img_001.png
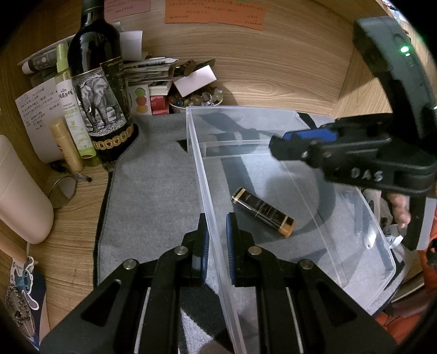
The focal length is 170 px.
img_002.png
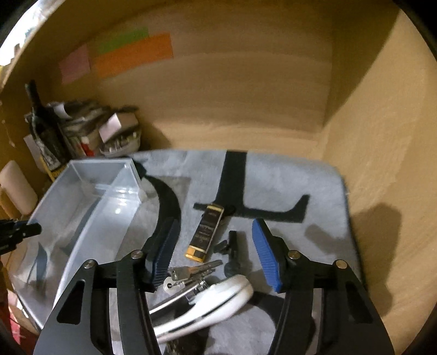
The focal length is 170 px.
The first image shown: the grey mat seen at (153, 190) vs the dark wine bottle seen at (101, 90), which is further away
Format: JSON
{"estimate": "grey mat"}
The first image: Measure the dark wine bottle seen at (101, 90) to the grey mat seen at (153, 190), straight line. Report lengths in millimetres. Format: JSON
{"estimate_mm": 140}
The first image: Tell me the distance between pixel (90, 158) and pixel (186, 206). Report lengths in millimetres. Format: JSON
{"estimate_mm": 192}
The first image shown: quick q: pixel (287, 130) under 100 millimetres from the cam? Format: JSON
{"estimate": false}
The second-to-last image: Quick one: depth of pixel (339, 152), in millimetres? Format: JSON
{"estimate_mm": 85}
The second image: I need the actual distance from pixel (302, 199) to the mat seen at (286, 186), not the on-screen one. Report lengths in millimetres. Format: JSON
{"estimate_mm": 34}
